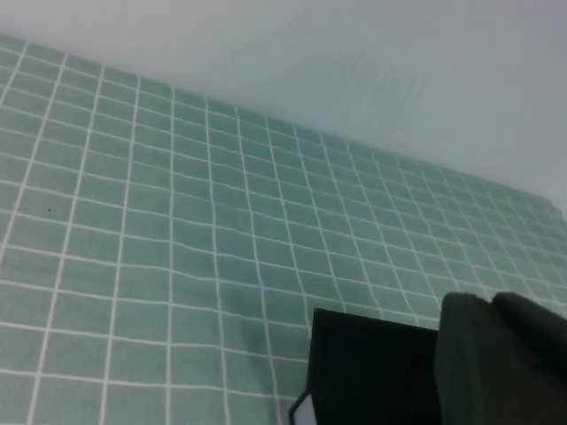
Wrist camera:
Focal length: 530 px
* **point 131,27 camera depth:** 71.0 cm
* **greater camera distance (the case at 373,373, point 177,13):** point 177,13
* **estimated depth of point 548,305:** 75.5 cm
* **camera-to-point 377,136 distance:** 88.9 cm
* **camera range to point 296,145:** 80.6 cm
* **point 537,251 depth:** 86.3 cm
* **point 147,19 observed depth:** 70.2 cm
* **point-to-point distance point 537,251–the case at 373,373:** 53.9 cm
